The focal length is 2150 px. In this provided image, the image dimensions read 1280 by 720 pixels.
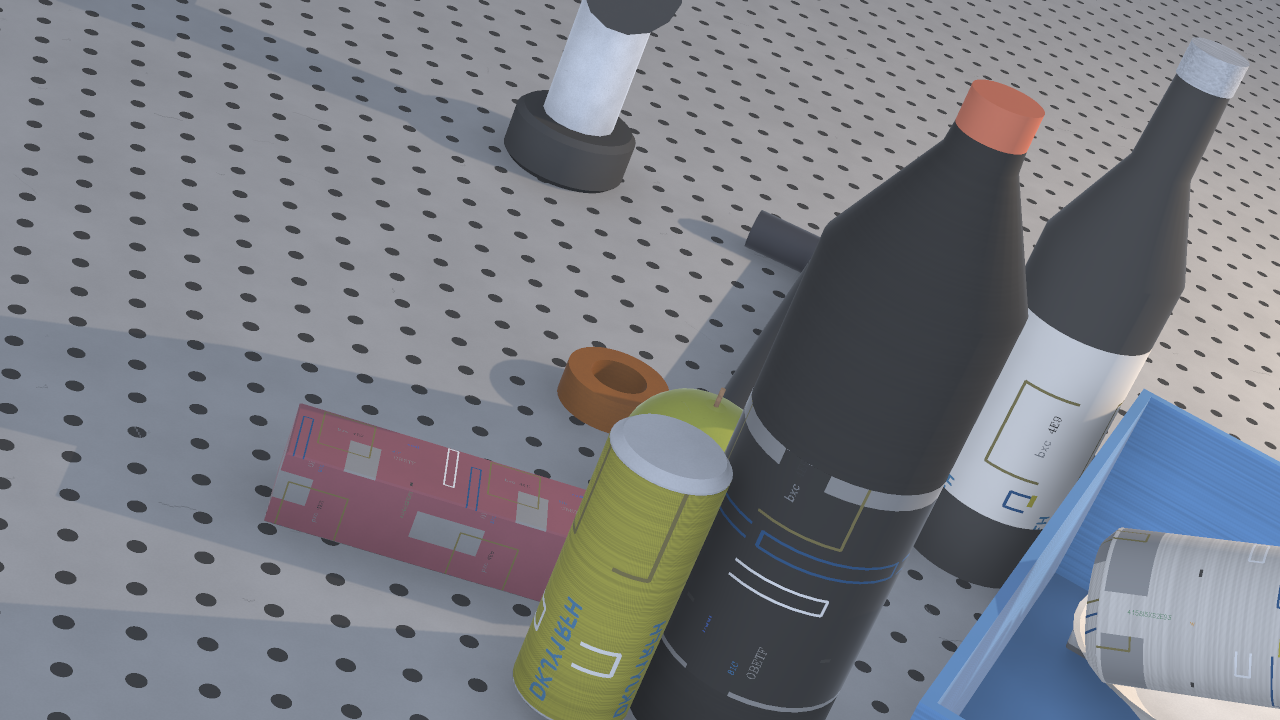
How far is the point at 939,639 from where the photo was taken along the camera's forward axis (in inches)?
42.43

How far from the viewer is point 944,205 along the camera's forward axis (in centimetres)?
81.7

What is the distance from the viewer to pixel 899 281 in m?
0.817

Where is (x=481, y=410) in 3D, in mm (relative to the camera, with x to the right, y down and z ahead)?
(-82, 26, 1111)

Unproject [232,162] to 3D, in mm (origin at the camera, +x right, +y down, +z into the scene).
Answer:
(-237, -115, 1252)

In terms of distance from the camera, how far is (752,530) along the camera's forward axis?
87.4 cm

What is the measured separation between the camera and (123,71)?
4.280 feet

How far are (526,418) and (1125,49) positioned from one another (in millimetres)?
1222

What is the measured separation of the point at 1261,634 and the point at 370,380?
1.513ft

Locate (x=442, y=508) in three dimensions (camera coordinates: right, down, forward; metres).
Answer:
(-0.088, 0.066, 0.958)

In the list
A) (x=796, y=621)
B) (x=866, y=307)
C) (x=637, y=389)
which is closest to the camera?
(x=866, y=307)

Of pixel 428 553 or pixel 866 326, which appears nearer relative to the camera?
pixel 866 326

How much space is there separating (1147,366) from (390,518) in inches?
27.28

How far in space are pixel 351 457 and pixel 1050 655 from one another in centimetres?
38.0

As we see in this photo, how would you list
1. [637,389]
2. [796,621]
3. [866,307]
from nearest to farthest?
[866,307]
[796,621]
[637,389]

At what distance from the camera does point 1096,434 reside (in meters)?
1.103

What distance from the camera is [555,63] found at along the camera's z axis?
157.0 centimetres

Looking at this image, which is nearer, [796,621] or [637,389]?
[796,621]

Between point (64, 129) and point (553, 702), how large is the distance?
505mm

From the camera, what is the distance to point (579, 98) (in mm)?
1371

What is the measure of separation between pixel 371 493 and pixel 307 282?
0.783 ft

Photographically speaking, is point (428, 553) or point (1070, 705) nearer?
point (428, 553)

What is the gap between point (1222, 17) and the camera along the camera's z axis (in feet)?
7.943
